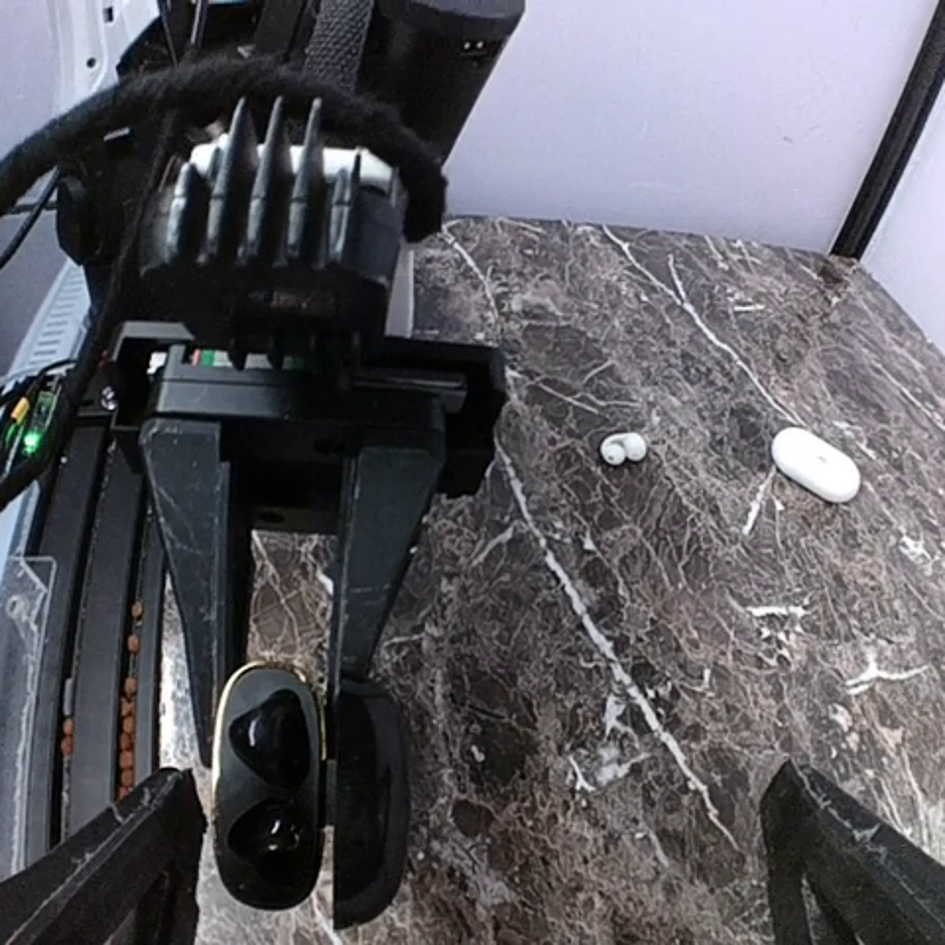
**Estimate how far the white earbud at <621, 447> sits to the left or right of the gripper tips. Round it.**
8 cm right

**If the gripper moves 56 cm in the direction it points, is it still short of the white earbud at <621, 447>, or not? Yes or no?**
no

